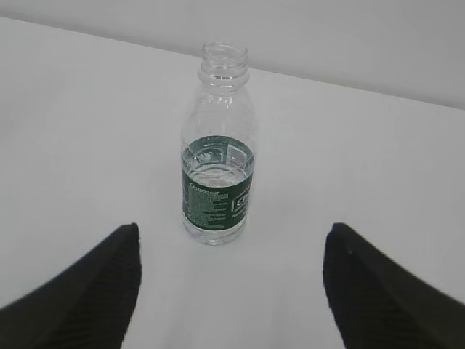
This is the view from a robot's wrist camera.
How much more must the gripper move forward for its fingers to be level with the bottle (centimetres)?
13.4 cm
Looking at the image, how far left or right of the fingertips is the bottle (centimetres)?
left by 0.5 cm
